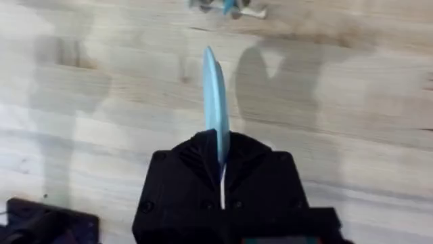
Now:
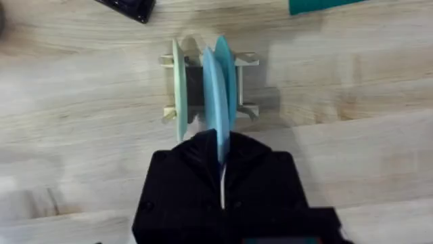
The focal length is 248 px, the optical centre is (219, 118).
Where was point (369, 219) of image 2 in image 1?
[338, 150]
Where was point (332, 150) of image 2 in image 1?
[322, 72]
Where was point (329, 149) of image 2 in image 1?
[319, 71]
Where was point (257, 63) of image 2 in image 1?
out of view
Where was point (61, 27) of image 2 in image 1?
out of view
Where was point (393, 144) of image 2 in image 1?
[381, 82]
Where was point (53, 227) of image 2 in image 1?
[70, 77]
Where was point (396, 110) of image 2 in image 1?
[392, 50]
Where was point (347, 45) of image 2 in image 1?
out of view
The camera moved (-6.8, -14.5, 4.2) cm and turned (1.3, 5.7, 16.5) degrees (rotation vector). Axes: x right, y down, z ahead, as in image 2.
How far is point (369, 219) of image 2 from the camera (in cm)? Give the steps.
In image 1: (338, 150)
Lens distortion: small
Corrected for the turn = (338, 150) rotated by (-1.3, -5.7, -16.5) degrees = (314, 124)
Disparity in y = 124 − 219 = -95 px
Pixels from centre = 124 − 118 = 6 px
Depth = (focal length × move down − pixels from centre × move ahead) ÷ disparity = (248 × (-14.5) − 6 × 4.2) ÷ (-95) = (-3596 − 25.2) ÷ (-95) = -3621.2 ÷ (-95) = 38.1 cm
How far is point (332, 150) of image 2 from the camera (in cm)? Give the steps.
In image 1: (322, 72)
Lens distortion: small
Corrected for the turn = (322, 72) rotated by (-1.3, -5.7, -16.5) degrees = (278, 56)
Disparity in y = 56 − 150 = -94 px
Pixels from centre = 56 − 118 = -62 px
Depth = (focal length × move down − pixels from centre × move ahead) ÷ disparity = (248 × (-14.5) − (-62) × 4.2) ÷ (-94) = (-3596 − (-260.4)) ÷ (-94) = -3335.6 ÷ (-94) = 35.5 cm
